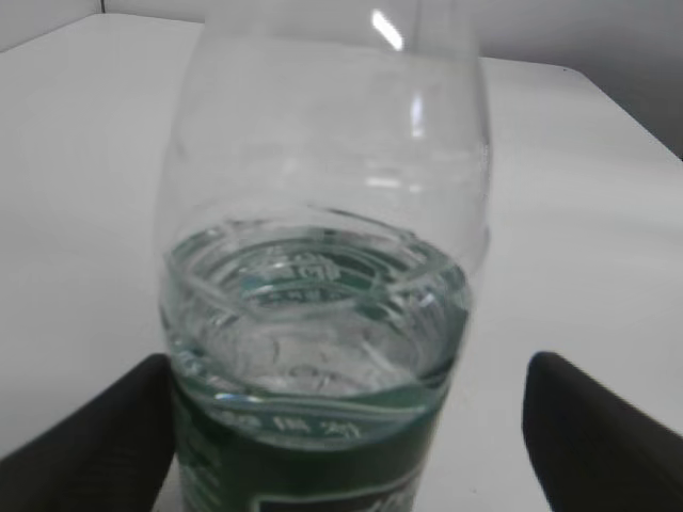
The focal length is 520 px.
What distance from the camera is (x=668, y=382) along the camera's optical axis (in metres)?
0.223

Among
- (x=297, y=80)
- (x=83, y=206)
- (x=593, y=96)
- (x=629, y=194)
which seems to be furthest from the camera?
(x=593, y=96)

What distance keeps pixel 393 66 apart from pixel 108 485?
0.539 metres

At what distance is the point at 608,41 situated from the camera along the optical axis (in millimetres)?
656

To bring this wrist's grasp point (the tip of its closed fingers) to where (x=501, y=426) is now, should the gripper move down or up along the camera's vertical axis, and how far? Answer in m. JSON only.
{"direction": "down", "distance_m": 0.033}

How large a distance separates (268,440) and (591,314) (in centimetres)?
21.2

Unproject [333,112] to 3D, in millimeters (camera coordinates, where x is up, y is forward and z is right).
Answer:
(105, 436, -6)

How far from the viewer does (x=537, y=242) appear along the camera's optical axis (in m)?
0.302

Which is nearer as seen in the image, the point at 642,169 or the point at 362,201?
the point at 362,201

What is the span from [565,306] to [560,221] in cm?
8.7

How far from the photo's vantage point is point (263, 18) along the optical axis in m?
0.660

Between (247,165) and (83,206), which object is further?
(247,165)

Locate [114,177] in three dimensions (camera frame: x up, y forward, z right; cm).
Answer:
(3.5, 30.7, -13.1)

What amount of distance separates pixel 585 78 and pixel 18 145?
588 mm

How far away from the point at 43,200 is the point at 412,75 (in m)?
0.387

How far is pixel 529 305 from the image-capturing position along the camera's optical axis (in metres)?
0.253

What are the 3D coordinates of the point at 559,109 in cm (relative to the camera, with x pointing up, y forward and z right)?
(12.6, 51.7, 21.4)

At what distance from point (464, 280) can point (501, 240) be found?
0.173ft

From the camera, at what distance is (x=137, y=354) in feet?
0.657

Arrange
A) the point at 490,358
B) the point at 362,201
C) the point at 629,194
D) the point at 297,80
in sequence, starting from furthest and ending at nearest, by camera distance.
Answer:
the point at 297,80, the point at 629,194, the point at 362,201, the point at 490,358

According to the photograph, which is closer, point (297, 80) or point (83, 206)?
point (83, 206)

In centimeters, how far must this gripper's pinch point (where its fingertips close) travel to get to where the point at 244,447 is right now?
3.7

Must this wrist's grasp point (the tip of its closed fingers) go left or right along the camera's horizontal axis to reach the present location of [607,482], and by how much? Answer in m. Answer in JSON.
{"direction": "right", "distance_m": 0.041}

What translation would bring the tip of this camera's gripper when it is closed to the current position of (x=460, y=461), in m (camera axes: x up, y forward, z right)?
(-0.040, 0.057, 0.037)

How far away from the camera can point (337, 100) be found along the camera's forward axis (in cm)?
45.9

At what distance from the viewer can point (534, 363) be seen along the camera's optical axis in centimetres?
11.4

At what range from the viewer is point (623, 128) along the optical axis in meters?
0.491
